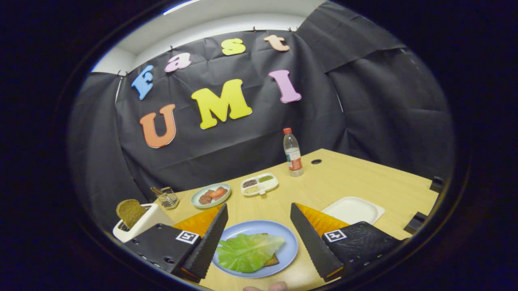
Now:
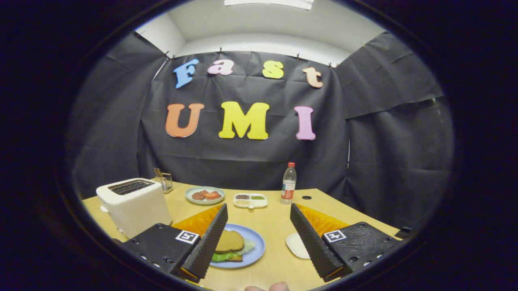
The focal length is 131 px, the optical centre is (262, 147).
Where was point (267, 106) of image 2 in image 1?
[239, 80]
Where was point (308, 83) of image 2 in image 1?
[274, 49]
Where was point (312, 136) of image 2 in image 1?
[298, 96]
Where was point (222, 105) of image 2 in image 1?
[193, 96]
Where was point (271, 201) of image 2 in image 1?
[281, 178]
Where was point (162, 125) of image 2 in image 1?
[142, 141]
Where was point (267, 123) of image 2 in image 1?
[246, 97]
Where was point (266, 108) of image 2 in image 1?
[239, 83]
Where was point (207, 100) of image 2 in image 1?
[176, 98]
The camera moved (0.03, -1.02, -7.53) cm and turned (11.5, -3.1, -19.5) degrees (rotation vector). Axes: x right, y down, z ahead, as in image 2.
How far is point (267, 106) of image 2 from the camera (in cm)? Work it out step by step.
In image 1: (239, 80)
Lens distortion: too large to triangulate
Depth by eye ≈ 95.5 cm
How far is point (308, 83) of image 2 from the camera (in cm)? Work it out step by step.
In image 1: (274, 49)
Lens distortion: too large to triangulate
Depth by eye ≈ 100.4 cm
